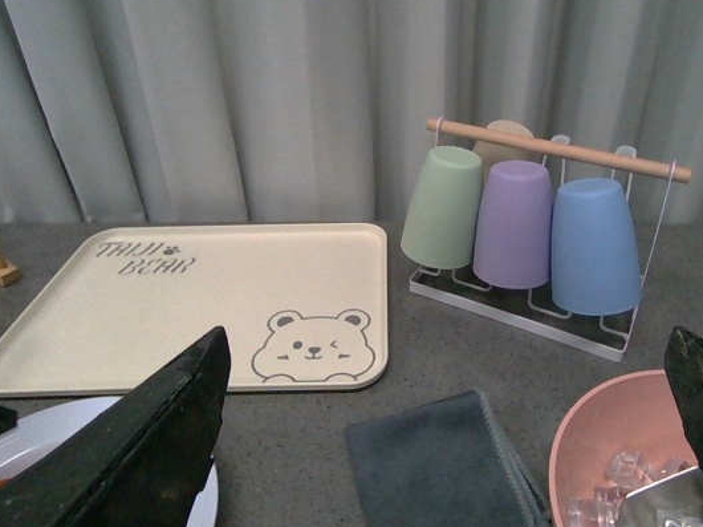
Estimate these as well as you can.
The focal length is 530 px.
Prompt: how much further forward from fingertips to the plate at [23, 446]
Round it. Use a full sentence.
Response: Along the tool axis, the plate at [23, 446] sits beyond the tool tip by 0.18 m.

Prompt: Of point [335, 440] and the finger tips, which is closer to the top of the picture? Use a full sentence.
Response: The finger tips are nearer the top of the picture than point [335, 440].

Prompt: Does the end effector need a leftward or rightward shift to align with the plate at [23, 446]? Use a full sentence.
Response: In the photo, the plate at [23, 446] is found to the left of the gripper.

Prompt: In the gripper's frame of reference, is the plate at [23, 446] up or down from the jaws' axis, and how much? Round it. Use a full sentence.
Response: The TCP, moving up or down in the tool frame to center on the plate at [23, 446], needs to go 0.28 m down.

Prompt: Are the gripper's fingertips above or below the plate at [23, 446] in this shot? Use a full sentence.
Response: The gripper's fingertips appear above the plate at [23, 446] in the shot.

